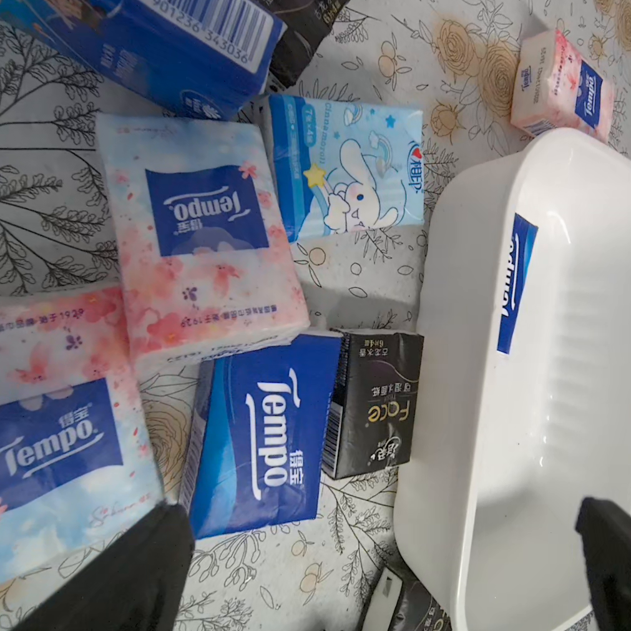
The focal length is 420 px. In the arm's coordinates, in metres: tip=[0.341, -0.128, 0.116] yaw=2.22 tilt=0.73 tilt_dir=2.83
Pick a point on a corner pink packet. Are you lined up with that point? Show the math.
Corner pink packet: pixel (562, 93)
Where the gripper would land if it went straight down: (253, 413)
Error right in the picture ≈ 0.189 m
Error up in the picture ≈ 0.143 m
Picture right, in the arm's axes = (cos(yaw), sin(yaw)) = (cos(2.22), sin(2.22)) = (-0.605, 0.797)
Picture up, in the arm's axes = (-sin(yaw), cos(yaw)) = (-0.797, -0.605)
Move = error right · picture right + error up · picture up = 0.189 · (-0.605, 0.797) + 0.143 · (-0.797, -0.605) = (-0.228, 0.064) m
Goal = tip + move = (0.341, -0.128) + (-0.228, 0.064) = (0.113, -0.064) m
Distance to move = √((-0.228)² + 0.064²) = 0.237 m
Lined up (within 0.02 m)? 0.237 ≥ 0.02, so no
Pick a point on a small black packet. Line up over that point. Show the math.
Small black packet: pixel (370, 420)
Where the gripper would land if it went straight down: (253, 413)
Error right in the picture ≈ 0.057 m
Error up in the picture ≈ -0.017 m
Picture right, in the arm's axes = (cos(yaw), sin(yaw)) = (cos(2.22), sin(2.22)) = (-0.605, 0.797)
Picture up, in the arm's axes = (-sin(yaw), cos(yaw)) = (-0.797, -0.605)
Move = error right · picture right + error up · picture up = 0.057 · (-0.605, 0.797) + (-0.017) · (-0.797, -0.605) = (-0.021, 0.056) m
Goal = tip + move = (0.341, -0.128) + (-0.021, 0.056) = (0.320, -0.072) m
Distance to move = √((-0.021)² + 0.056²) = 0.060 m
Lined up before moving (within 0.02 m)? 0.060 ≥ 0.02, so no
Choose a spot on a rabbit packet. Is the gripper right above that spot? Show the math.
Rabbit packet: pixel (345, 155)
Where the gripper would land if it went straight down: (253, 413)
Error right in the picture ≈ 0.040 m
Error up in the picture ≈ 0.093 m
Picture right, in the arm's axes = (cos(yaw), sin(yaw)) = (cos(2.22), sin(2.22)) = (-0.605, 0.797)
Picture up, in the arm's axes = (-sin(yaw), cos(yaw)) = (-0.797, -0.605)
Move = error right · picture right + error up · picture up = 0.040 · (-0.605, 0.797) + 0.093 · (-0.797, -0.605) = (-0.098, -0.024) m
Goal = tip + move = (0.341, -0.128) + (-0.098, -0.024) = (0.243, -0.152) m
Distance to move = √((-0.098)² + (-0.024)²) = 0.101 m
Lined up (within 0.02 m)? 0.101 ≥ 0.02, so no
